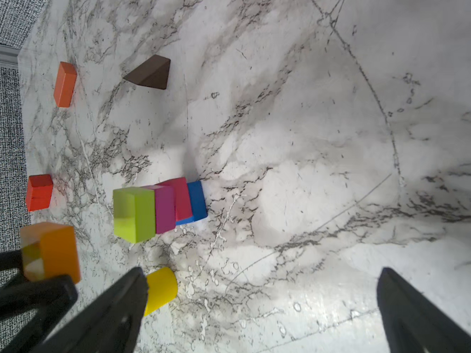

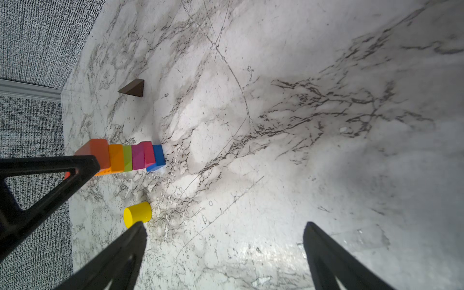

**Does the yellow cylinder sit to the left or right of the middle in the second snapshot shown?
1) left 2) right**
1

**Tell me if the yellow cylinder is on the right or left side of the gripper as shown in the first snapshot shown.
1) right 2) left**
2

